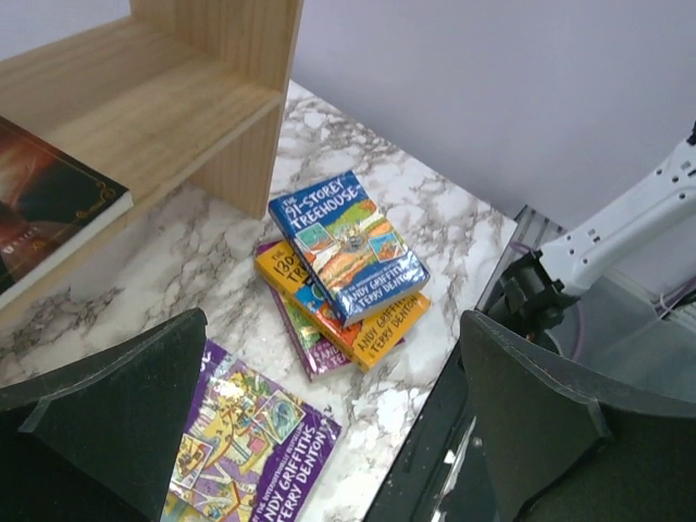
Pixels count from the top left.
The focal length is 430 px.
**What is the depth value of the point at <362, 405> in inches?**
20.1 in

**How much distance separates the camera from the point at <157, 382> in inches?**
4.4 in

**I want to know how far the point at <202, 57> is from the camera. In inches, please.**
18.5 in

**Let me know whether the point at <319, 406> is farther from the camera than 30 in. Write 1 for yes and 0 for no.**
0

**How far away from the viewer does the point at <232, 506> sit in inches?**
14.7 in

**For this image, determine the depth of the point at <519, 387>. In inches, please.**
3.8 in

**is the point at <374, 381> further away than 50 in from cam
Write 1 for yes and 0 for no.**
0

